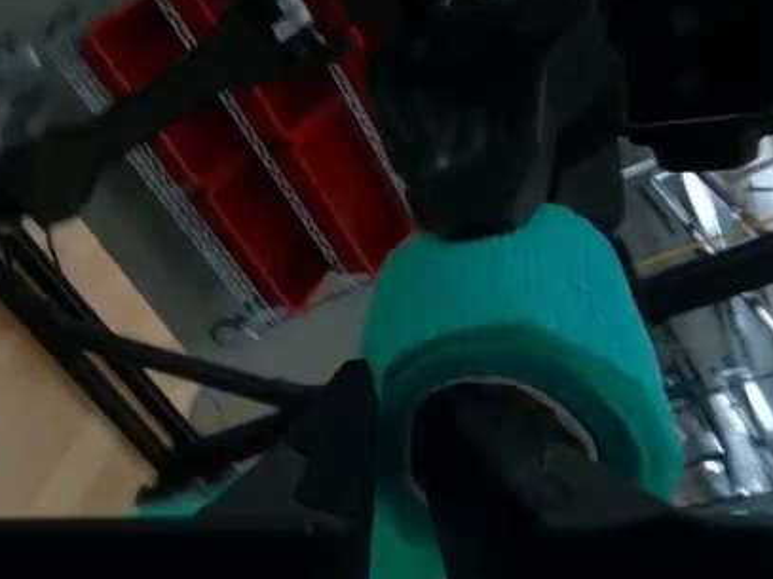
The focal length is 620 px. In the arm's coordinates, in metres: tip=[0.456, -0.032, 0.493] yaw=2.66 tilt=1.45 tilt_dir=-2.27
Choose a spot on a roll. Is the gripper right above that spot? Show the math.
Roll: at (515, 338)
Where the gripper would land: (395, 383)
Gap right in the picture ≈ -0.006 m (as if seen from straight overhead; perspective puts the point's pixel right of the landing spot)
Gap up in the picture ≈ -0.008 m (as if seen from straight overhead; perspective puts the point's pixel above the landing spot)
Picture right, in the arm's axes = (cos(yaw), sin(yaw)) = (cos(2.66), sin(2.66)) = (-0.886, 0.463)
Picture up, in the arm's axes = (-sin(yaw), cos(yaw)) = (-0.463, -0.886)
Move = gap right × picture right + gap up × picture up = -0.006 × (-0.886, 0.463) + (-0.008) × (-0.463, -0.886) = (0.009, 0.004) m
Target = tip + move = (0.456, -0.032) + (0.009, 0.004) = (0.465, -0.028) m
Length of the move = √(0.009² + 0.004²) = 0.010 m
Lined up (within 0.02 m)? 0.010 < 0.02, so yes
